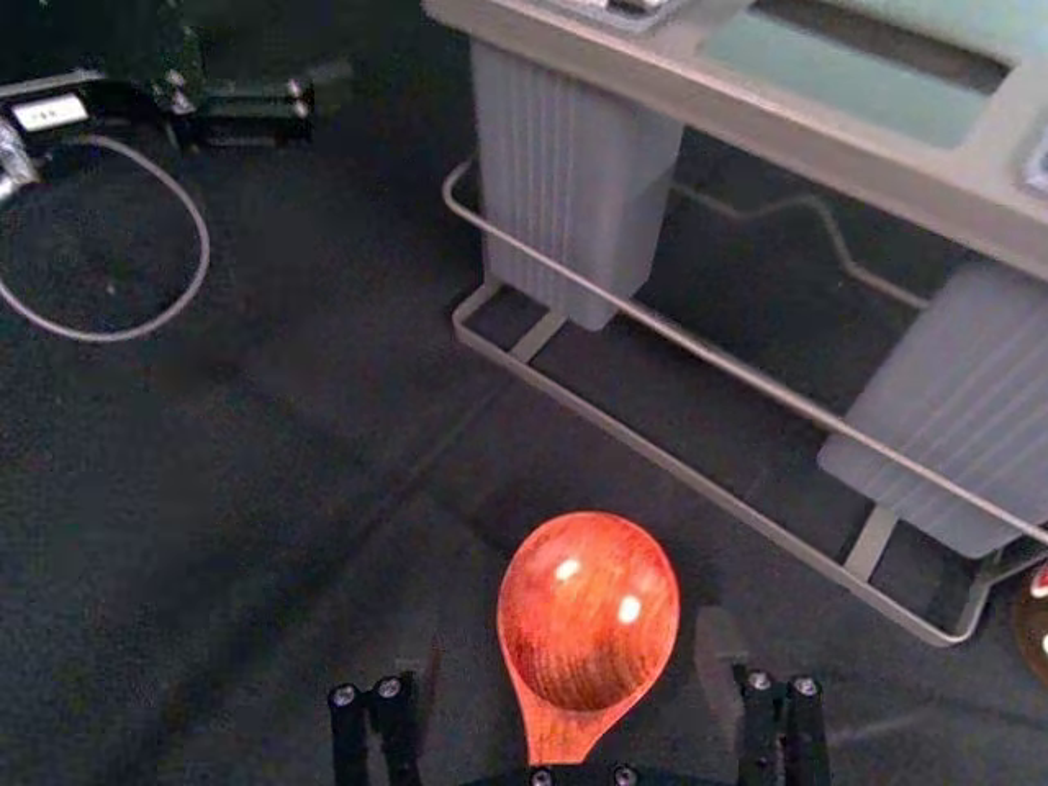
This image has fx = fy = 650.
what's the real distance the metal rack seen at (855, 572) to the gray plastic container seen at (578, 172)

The Euclidean distance from the metal rack seen at (855, 572) to the gray plastic container seen at (578, 172) measures 18 cm.

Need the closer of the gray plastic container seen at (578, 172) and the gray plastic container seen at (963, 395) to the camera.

The nearer to the camera, of the gray plastic container seen at (578, 172) and the gray plastic container seen at (963, 395), is the gray plastic container seen at (963, 395).

